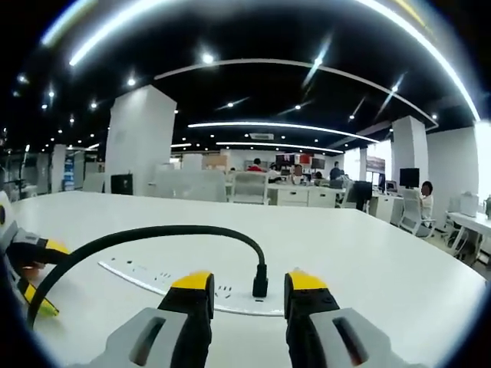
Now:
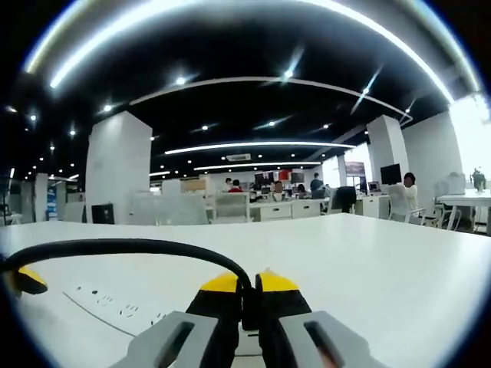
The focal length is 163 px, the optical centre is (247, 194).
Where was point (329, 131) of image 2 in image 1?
[354, 122]
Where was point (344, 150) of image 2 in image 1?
[367, 143]
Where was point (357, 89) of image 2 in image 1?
[386, 86]
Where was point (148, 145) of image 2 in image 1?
[171, 118]
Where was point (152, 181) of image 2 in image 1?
[172, 152]
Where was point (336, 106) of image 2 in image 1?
[364, 99]
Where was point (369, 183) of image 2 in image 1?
[387, 182]
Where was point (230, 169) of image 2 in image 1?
[252, 146]
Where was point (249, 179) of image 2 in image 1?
[270, 158]
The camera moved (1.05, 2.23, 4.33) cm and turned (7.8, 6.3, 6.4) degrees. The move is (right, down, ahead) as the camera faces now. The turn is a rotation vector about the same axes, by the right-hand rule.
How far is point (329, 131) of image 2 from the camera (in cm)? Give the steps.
Match in image 1: (354, 122)
Lens distortion: too large to triangulate
Depth ≈ 435.9 cm
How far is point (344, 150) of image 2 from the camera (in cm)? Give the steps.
Match in image 1: (367, 143)
Lens distortion: too large to triangulate
Depth ≈ 499.8 cm
